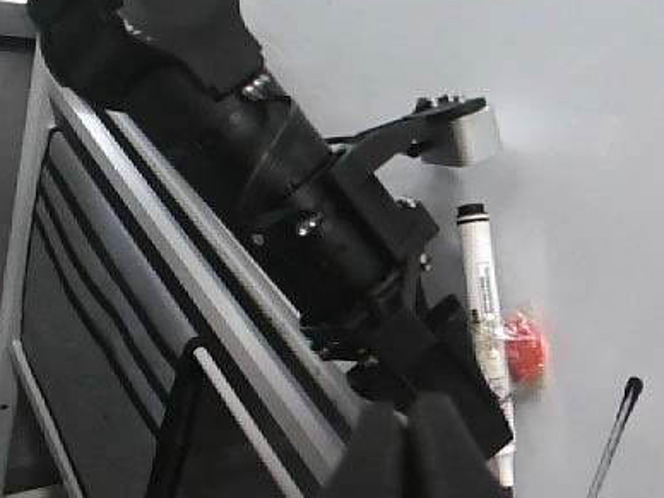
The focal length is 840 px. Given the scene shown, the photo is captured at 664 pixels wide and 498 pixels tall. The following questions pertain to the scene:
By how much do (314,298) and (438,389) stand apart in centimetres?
6.3

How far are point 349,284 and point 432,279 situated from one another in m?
0.118

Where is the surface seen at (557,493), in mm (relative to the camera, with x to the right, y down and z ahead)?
(107, 116, 393)

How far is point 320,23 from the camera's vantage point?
522 millimetres

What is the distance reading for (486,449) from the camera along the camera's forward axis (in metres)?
0.359

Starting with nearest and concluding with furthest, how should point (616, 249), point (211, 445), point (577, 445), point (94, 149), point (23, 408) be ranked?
point (616, 249)
point (577, 445)
point (211, 445)
point (94, 149)
point (23, 408)

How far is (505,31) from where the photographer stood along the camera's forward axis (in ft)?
1.294

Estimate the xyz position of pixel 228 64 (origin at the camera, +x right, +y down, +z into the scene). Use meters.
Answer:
(-0.038, -0.069, 0.318)

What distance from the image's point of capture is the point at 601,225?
1.172ft

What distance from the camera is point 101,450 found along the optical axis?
865 millimetres

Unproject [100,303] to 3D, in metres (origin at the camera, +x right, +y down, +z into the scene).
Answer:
(-0.222, 0.053, 0.840)

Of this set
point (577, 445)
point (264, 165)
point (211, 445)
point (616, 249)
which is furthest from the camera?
point (211, 445)

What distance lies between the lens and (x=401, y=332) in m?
0.324

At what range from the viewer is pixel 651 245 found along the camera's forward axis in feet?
1.108

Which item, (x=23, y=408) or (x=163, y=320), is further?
(x=23, y=408)

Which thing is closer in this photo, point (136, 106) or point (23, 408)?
point (136, 106)

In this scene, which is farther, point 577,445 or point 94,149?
point 94,149

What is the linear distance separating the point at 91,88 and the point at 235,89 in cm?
5.3

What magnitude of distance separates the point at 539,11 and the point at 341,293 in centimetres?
16.1

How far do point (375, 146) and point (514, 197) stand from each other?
0.089 meters

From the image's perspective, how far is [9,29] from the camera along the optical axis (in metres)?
0.971

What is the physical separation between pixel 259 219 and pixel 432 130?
89 mm

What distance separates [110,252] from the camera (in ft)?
2.672
